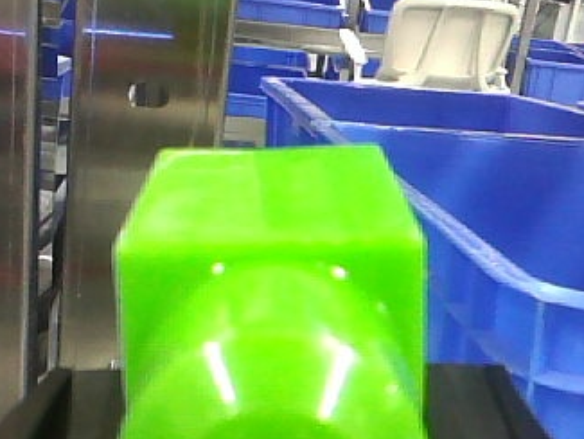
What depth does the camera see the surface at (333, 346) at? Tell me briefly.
Roughly 3.4 inches from the viewpoint.
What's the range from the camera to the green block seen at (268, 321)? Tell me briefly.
Somewhere near 3.4 inches.
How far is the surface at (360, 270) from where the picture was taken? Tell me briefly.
It's roughly 3.7 inches from the lens.
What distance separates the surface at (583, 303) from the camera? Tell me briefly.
I'd say 10.9 inches.
